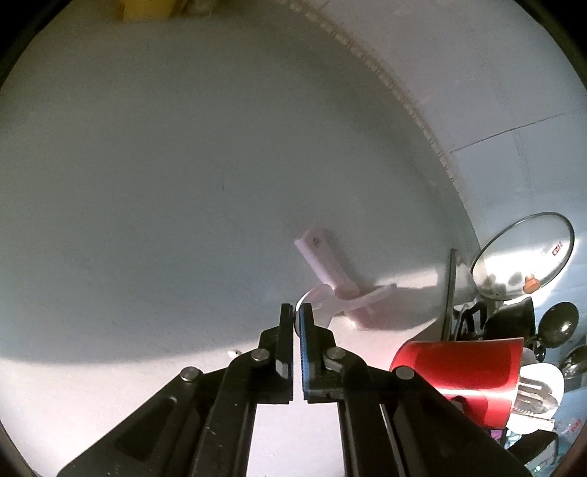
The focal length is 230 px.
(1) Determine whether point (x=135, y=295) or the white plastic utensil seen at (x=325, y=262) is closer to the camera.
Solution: point (x=135, y=295)
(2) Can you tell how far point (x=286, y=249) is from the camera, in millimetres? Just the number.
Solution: 147
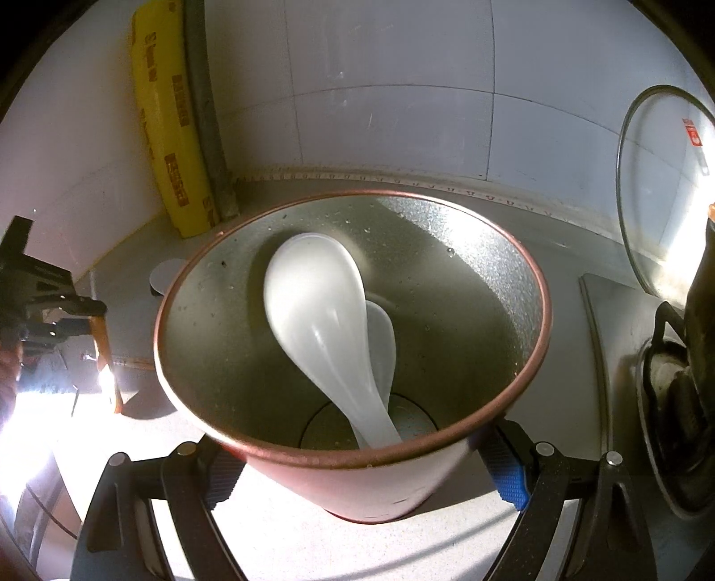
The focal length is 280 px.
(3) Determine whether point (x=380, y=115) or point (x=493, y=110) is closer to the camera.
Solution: point (x=493, y=110)
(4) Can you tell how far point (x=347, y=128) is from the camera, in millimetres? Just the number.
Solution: 341
